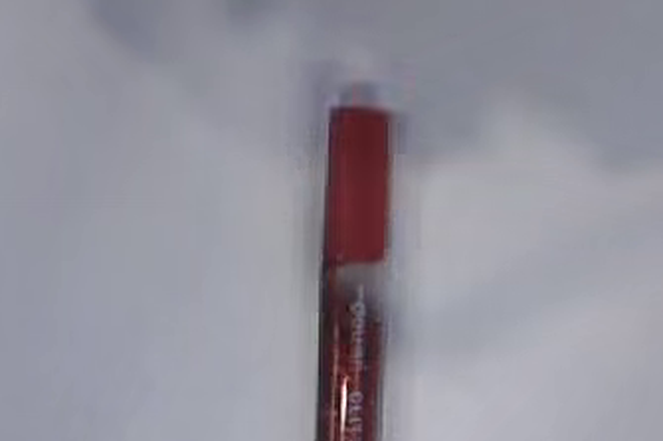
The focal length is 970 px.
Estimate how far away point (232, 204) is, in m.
0.224
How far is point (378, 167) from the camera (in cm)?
20.9
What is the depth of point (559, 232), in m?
0.214
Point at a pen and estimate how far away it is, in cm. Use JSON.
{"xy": [351, 426], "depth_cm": 21.8}
